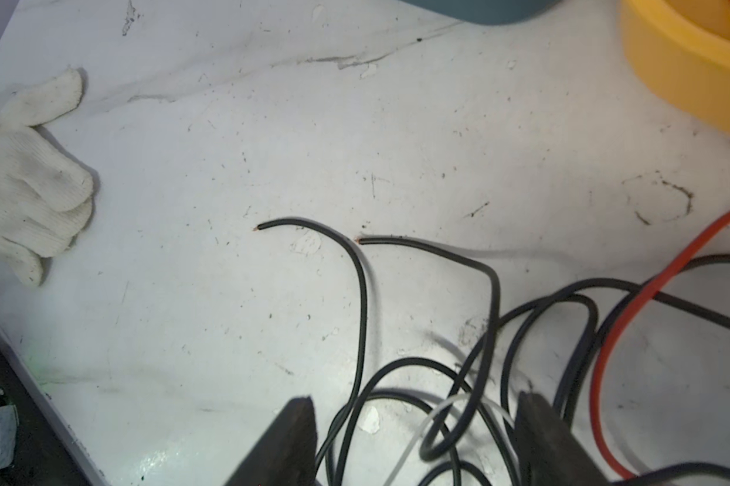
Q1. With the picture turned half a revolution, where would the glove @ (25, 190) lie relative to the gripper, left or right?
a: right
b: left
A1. a

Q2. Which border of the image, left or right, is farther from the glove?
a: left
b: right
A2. b

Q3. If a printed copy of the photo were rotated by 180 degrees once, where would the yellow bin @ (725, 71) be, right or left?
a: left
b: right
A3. a

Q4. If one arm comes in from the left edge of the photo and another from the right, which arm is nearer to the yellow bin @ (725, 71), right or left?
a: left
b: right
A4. b

